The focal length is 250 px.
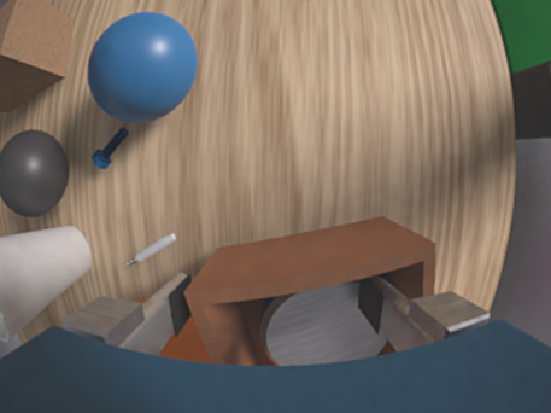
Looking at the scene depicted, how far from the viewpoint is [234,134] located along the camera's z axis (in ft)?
0.497

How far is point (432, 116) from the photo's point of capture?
0.479ft

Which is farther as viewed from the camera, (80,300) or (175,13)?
(80,300)

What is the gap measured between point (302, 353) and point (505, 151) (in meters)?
0.230

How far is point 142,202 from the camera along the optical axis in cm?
16.0

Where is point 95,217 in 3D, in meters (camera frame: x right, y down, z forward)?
(-0.143, 0.010, 0.163)

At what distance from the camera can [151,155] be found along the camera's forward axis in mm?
154

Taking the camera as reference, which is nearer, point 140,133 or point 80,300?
point 140,133

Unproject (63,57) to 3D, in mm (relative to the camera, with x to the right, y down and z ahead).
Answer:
(-190, -128, 134)

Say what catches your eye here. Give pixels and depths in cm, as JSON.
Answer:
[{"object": "cup", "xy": [31, 274], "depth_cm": 9.8}, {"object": "plug", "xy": [152, 249], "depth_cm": 15.7}, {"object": "bolt", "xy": [104, 156], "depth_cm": 14.5}, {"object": "can", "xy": [317, 327], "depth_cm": 13.0}, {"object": "ball", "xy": [142, 67], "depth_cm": 9.0}]

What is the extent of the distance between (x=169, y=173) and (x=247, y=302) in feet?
0.341

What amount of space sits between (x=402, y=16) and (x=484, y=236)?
19.3cm

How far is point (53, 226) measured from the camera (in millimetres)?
165

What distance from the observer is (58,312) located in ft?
0.595

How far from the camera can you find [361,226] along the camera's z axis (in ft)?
0.480

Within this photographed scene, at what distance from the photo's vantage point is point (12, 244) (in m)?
0.093

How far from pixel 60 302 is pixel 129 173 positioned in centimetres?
17.5

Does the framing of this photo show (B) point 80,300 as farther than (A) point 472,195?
Yes
